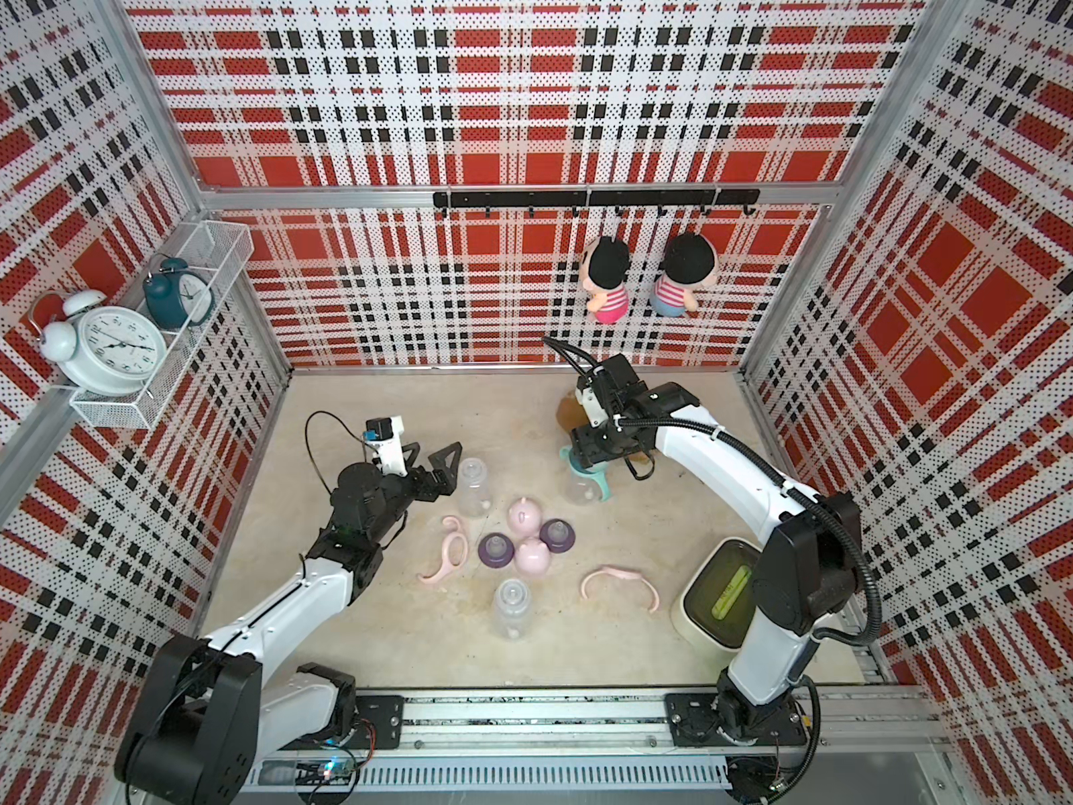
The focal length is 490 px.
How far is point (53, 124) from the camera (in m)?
0.634
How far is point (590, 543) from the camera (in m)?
0.958
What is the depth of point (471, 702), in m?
0.783
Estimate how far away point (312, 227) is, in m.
0.981
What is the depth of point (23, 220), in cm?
59.7
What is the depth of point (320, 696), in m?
0.613
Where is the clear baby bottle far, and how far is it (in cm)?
(575, 488), 99.6 cm
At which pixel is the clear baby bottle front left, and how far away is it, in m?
(514, 611), 0.737 m
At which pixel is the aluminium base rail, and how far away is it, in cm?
(603, 739), 74.3 cm
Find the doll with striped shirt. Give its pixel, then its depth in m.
(690, 265), 0.939 m
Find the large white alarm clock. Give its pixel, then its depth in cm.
(113, 351), 63.9 cm
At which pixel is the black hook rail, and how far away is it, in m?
(703, 198), 0.902 m
